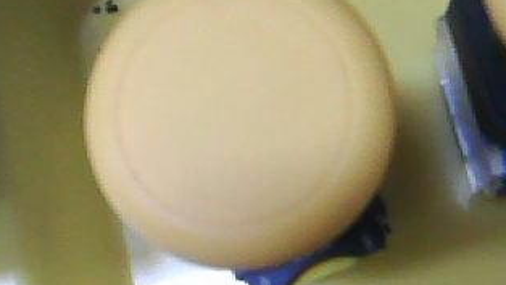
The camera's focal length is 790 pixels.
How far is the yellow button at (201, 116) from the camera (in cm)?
10.0
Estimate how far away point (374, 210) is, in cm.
13.6
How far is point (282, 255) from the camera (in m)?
0.10
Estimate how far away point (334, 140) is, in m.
0.10
